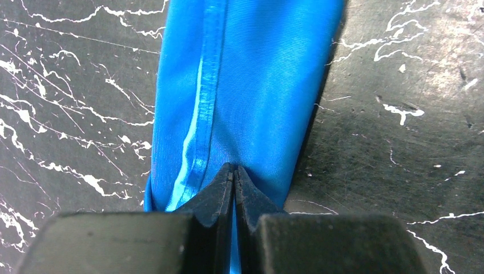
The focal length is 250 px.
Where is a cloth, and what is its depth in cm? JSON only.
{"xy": [246, 48], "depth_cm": 12.6}
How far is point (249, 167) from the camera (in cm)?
13.7
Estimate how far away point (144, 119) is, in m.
0.181
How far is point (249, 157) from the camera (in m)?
0.137
